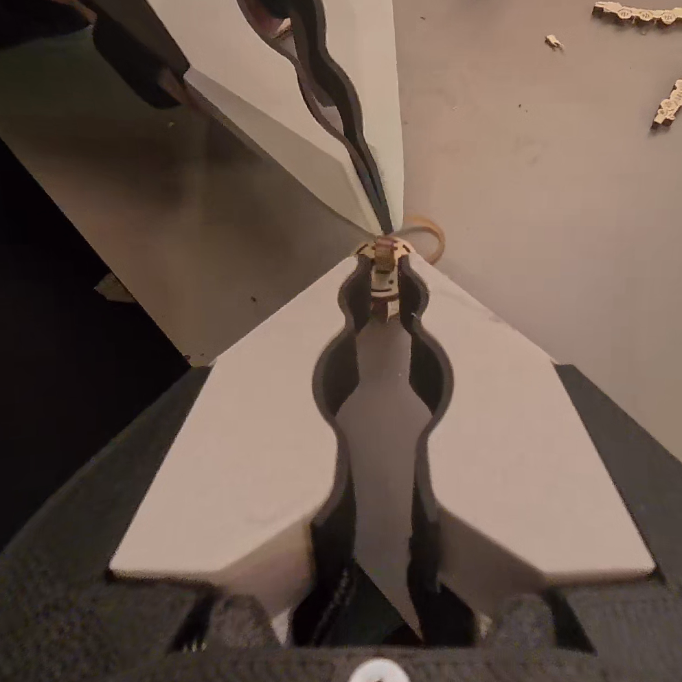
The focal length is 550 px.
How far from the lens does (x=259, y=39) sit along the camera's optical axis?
135 millimetres

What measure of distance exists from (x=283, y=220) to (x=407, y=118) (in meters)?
0.065

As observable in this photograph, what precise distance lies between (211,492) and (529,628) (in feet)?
0.137

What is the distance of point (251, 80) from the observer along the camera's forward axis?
0.444 ft

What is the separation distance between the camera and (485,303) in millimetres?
177

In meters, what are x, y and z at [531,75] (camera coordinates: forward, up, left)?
(0.212, 0.108, -0.078)

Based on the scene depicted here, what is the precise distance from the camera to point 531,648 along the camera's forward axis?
5.7cm

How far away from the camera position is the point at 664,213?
17.9 centimetres

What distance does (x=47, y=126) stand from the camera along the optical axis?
23.6 centimetres

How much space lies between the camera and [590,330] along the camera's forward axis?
0.168 meters

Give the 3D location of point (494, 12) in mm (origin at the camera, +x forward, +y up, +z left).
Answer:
(229, 145, -68)

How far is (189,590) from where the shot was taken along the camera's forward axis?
2.57 inches

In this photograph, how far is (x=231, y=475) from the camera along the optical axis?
0.077 metres

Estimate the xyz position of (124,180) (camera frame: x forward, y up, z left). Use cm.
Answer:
(21.9, 6.3, 8.2)
